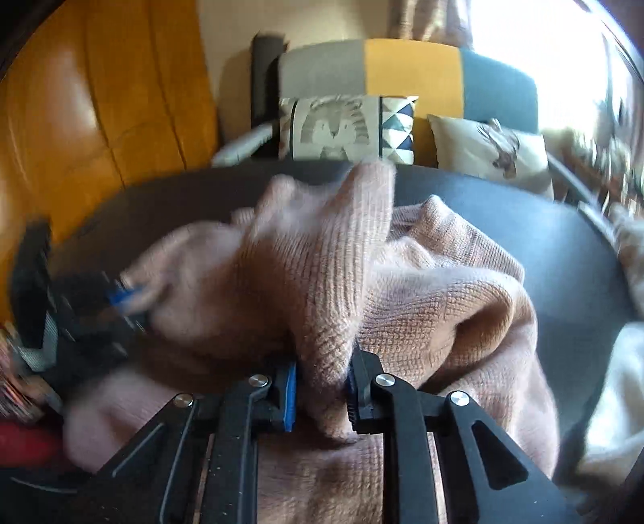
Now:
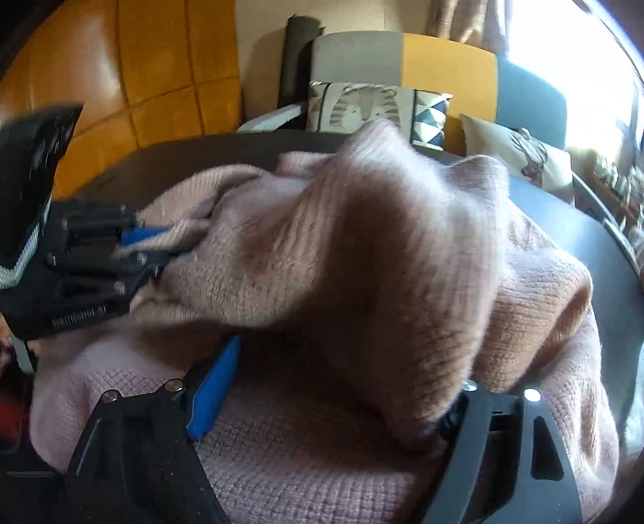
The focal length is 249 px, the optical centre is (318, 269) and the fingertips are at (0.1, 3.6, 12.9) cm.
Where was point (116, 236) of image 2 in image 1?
[106, 303]
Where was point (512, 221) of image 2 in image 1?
[455, 232]
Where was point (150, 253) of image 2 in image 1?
[132, 315]
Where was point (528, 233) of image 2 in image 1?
[472, 245]
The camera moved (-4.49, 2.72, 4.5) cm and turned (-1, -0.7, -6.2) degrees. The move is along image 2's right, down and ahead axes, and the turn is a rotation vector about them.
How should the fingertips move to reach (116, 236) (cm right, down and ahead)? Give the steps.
Same point in image 1: (106, 303)
Lens distortion: too large to triangulate
Depth ≈ 13.8 cm
Right of the camera ≈ -15.0 cm
Down from the camera ≈ -2.4 cm
From the fingertips = (right, down, depth) − fingertips = (-15.0, -2.4, 13.8) − (0.1, 3.6, 12.9) = (-15.1, -6.0, 0.9) cm
Between the fingers? no
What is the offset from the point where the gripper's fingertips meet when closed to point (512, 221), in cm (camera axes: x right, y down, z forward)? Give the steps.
Same point in image 1: (455, 232)
Lens distortion: too large to triangulate
Depth ≈ 18.0 cm
Right of the camera ≈ 18.6 cm
Down from the camera ≈ -4.6 cm
From the fingertips = (right, down, depth) − fingertips = (18.6, -4.6, 18.0) − (0.1, 3.6, 12.9) = (18.5, -8.2, 5.1) cm
Between the fingers? no
